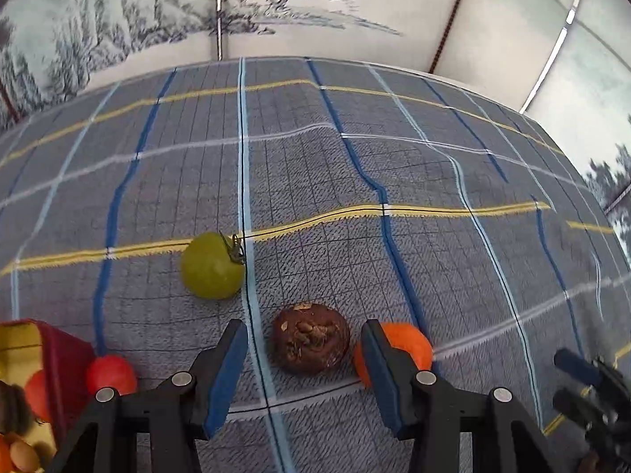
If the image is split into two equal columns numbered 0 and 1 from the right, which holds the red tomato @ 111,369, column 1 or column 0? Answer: Column 1.
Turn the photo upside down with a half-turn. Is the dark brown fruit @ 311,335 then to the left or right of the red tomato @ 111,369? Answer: Left.
